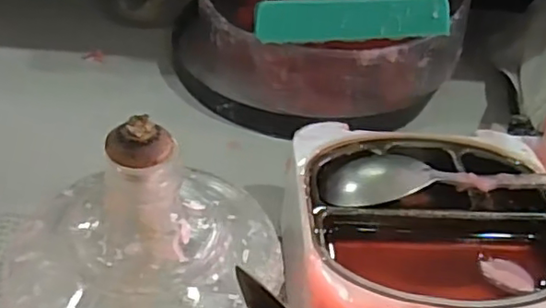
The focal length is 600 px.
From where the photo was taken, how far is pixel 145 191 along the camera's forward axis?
0.19 meters

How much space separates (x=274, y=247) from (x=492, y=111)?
24.7 centimetres

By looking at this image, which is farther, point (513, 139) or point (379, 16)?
point (379, 16)

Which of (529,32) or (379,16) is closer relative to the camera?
(379,16)

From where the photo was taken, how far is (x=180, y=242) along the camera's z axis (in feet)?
0.65

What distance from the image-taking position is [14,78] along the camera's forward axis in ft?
1.27

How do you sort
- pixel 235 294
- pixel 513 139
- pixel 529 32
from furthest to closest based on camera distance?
pixel 529 32, pixel 513 139, pixel 235 294

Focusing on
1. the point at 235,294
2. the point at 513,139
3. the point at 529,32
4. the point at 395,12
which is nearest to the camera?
the point at 235,294

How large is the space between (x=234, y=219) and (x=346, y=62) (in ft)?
0.50

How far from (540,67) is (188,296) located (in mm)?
298

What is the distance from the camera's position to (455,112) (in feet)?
1.32

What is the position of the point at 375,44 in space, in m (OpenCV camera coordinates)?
(0.058, -0.061, 0.335)

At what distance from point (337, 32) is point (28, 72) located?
200 mm

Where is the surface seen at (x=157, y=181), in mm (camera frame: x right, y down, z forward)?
(-36, 8, 192)

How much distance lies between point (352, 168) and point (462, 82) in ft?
0.65

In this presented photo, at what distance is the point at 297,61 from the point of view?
1.130ft

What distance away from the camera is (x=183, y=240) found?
199 mm

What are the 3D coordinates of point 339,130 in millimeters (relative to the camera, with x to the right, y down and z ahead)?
(32, -11, 284)

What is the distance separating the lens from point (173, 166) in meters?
0.19

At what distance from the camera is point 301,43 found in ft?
1.10

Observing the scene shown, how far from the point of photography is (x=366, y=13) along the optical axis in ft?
1.08

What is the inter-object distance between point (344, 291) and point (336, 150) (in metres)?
0.08
